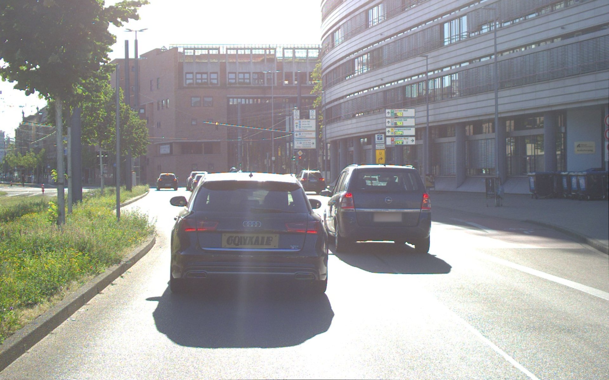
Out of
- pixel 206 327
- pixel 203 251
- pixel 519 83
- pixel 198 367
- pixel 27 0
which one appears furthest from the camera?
pixel 519 83

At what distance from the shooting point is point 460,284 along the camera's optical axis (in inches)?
595

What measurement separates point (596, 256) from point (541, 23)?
35.8 meters

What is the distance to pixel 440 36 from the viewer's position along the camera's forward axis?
69.0 metres

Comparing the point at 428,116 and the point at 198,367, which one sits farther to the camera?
the point at 428,116

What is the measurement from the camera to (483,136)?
213ft

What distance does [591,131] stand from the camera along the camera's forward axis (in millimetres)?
53830

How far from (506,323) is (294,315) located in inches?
87.7

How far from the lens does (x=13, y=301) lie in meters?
9.64

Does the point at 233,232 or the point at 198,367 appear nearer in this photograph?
the point at 198,367

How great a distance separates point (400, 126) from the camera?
217 feet

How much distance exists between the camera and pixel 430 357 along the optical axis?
360 inches

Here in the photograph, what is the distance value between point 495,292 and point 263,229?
404cm

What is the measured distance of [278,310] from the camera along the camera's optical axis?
12.0 metres

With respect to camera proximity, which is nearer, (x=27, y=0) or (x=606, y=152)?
(x=27, y=0)

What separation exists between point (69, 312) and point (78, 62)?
302 inches

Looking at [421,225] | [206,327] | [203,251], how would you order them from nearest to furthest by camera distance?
[206,327] → [203,251] → [421,225]

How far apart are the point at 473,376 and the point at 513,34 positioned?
168ft

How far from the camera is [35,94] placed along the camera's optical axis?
1821cm

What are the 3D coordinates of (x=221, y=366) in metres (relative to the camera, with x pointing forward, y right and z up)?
(8.65, -0.64, -1.43)

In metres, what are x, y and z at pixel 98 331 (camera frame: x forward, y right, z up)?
(10.45, -1.97, -1.39)

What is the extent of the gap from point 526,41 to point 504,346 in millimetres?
48485

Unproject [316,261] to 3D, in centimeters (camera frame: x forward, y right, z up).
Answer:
(1147, 15, -79)
